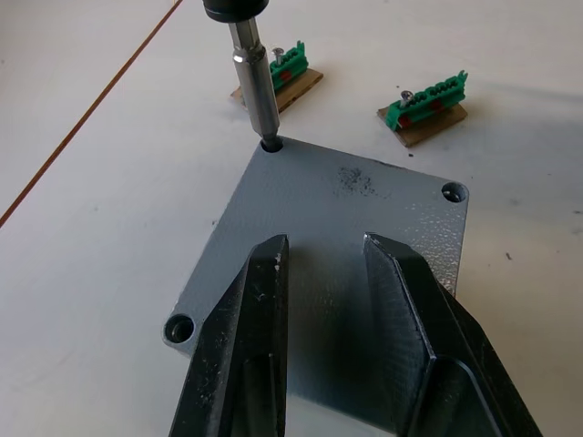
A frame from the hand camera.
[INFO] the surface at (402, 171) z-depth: 116 millimeters
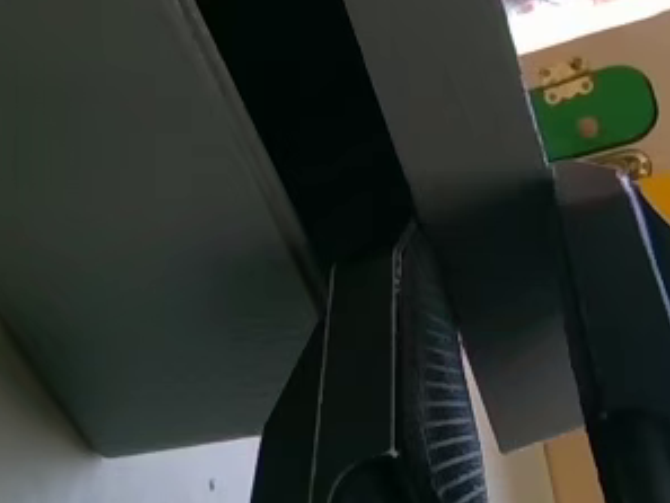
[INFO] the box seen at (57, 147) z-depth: 93 millimeters
